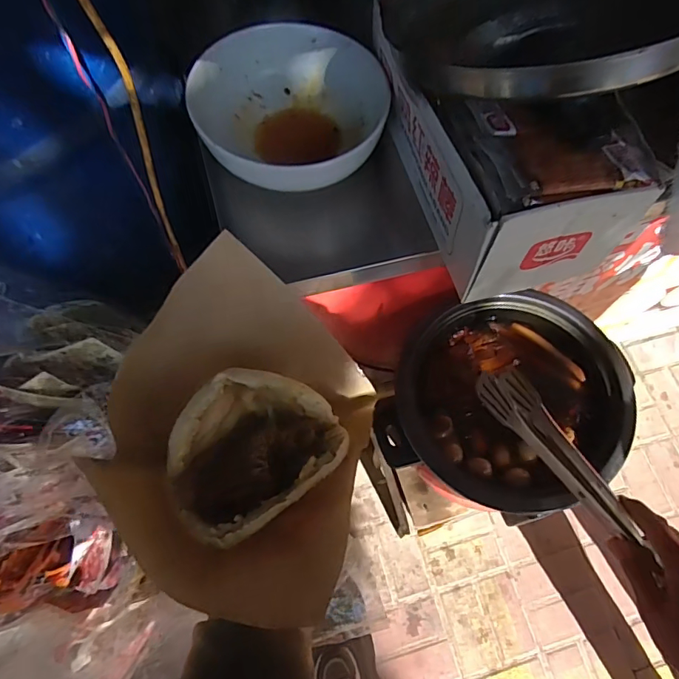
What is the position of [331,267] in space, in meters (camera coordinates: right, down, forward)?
(-0.007, -0.086, 0.612)

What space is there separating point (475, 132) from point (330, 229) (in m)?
0.22

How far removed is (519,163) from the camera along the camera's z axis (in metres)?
0.39

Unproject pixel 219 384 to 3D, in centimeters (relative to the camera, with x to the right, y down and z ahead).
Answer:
(-7.5, 3.0, 30.8)

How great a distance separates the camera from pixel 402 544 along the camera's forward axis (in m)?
1.12

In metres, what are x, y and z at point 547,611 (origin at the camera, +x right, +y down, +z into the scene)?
(0.501, 0.653, 1.064)

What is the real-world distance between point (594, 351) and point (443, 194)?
40.3cm

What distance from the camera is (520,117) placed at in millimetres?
429

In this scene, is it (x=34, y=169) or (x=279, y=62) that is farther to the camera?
(x=279, y=62)

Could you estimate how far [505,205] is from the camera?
38.7cm

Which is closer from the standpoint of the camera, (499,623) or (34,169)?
(34,169)

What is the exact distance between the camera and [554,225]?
1.335 ft

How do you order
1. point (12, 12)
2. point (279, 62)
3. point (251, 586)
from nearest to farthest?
point (251, 586), point (12, 12), point (279, 62)

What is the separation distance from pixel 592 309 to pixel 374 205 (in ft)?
2.16

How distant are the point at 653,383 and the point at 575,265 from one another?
115.2cm

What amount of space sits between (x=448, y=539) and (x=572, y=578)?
0.32 meters

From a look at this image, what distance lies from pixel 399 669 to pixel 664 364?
1.13m

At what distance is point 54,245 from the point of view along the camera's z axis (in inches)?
21.38

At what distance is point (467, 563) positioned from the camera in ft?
3.63

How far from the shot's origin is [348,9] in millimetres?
723

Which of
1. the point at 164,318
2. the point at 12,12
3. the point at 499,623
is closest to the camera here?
the point at 164,318

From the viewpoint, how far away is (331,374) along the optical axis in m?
0.39

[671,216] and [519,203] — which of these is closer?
[519,203]
